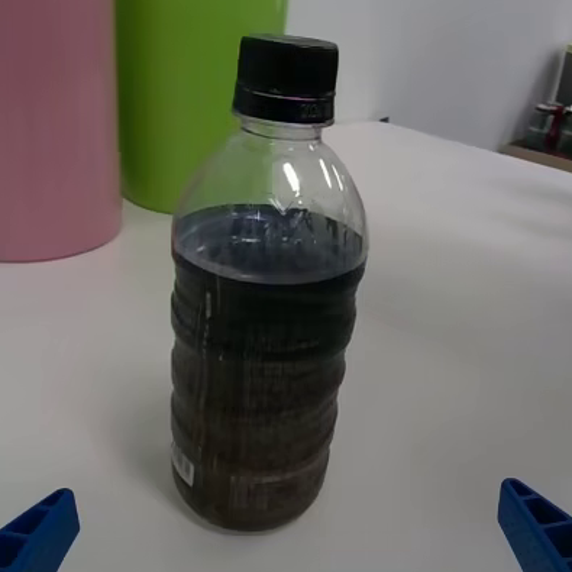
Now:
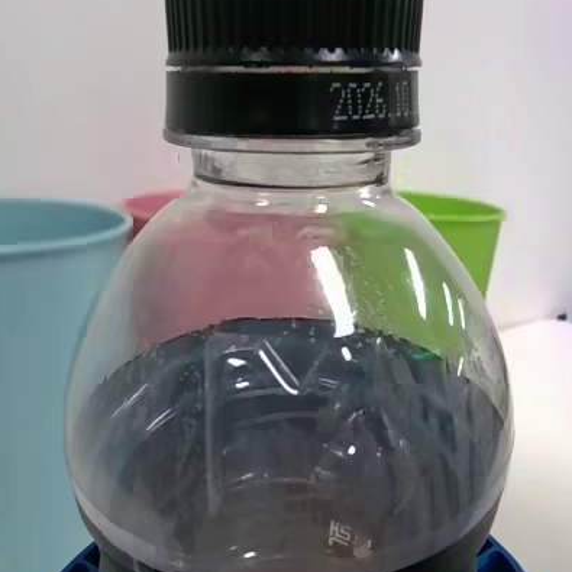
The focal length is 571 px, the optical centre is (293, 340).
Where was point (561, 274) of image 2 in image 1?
[380, 70]
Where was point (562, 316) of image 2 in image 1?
[384, 119]
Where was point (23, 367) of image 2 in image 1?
out of view
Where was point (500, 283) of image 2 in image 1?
hidden
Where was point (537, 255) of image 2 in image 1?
[356, 45]
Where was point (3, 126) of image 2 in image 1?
out of view
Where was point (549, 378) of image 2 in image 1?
[363, 160]
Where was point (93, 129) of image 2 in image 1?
out of view
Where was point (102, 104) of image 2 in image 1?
out of view
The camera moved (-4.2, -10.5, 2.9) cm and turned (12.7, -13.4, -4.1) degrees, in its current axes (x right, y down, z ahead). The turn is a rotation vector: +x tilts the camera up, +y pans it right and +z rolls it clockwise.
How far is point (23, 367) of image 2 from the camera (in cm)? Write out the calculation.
Match in image 1: out of view, so can't triangulate
Depth ≈ 27.3 cm
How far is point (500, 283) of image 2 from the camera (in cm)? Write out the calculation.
Match in image 1: hidden, so can't triangulate
Depth ≈ 80.5 cm
